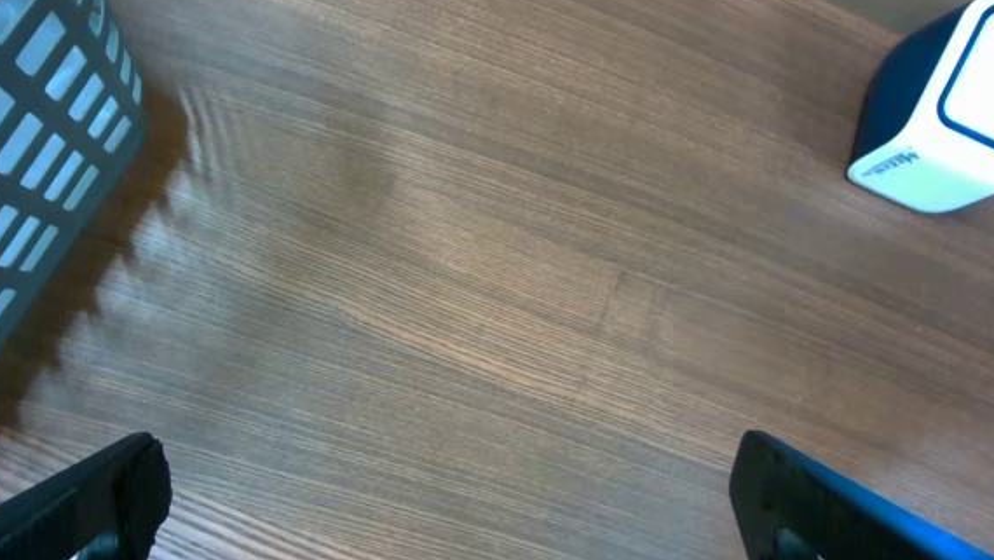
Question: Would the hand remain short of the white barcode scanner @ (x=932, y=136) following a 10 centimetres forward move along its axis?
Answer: yep

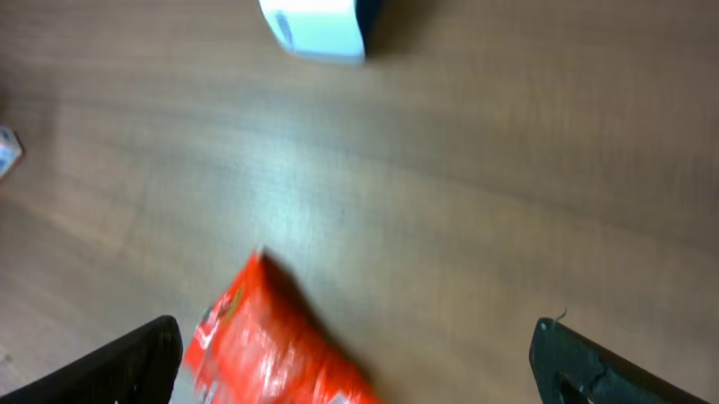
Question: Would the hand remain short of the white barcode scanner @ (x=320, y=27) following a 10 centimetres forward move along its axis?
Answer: yep

